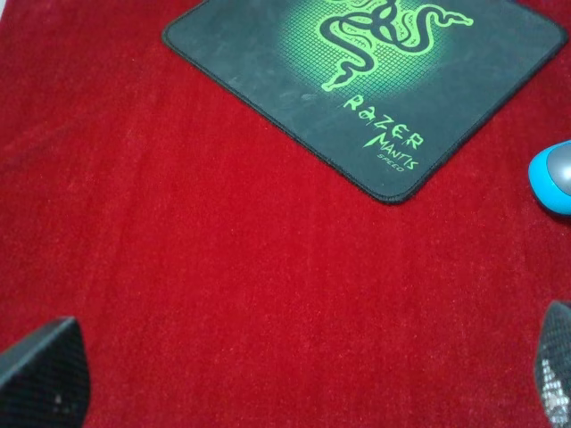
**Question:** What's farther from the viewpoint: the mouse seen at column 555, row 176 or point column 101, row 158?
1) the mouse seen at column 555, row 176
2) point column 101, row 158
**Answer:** 2

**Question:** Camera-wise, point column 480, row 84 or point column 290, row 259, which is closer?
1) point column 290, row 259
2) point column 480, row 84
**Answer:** 1

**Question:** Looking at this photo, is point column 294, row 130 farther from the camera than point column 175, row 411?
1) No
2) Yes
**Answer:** 2

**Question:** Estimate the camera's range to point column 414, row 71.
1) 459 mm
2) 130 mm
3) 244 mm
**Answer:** 1

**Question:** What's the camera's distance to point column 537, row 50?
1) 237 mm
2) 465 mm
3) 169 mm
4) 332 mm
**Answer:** 2

